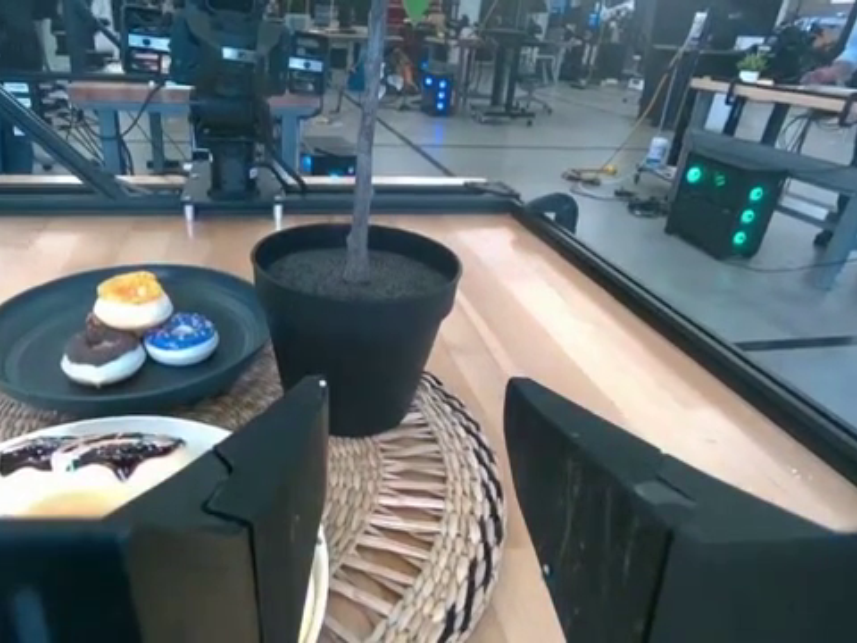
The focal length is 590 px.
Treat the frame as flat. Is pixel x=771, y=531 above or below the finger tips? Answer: Below
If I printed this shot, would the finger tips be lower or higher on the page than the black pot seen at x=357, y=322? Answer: Lower
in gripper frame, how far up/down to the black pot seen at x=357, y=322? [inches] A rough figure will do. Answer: Down by 2 in
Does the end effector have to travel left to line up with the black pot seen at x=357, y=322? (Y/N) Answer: Y
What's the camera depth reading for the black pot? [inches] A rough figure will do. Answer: Around 12 in
